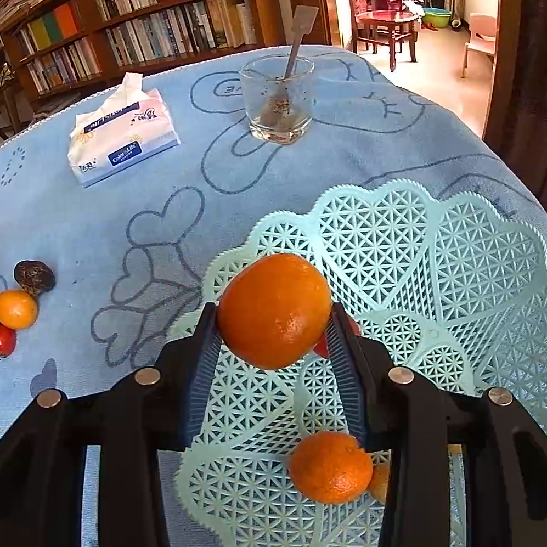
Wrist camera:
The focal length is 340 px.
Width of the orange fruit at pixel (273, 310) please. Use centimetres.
about 4.1 cm
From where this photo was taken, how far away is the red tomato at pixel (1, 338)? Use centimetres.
about 20.8 cm
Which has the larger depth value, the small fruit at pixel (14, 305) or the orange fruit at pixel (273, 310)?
the small fruit
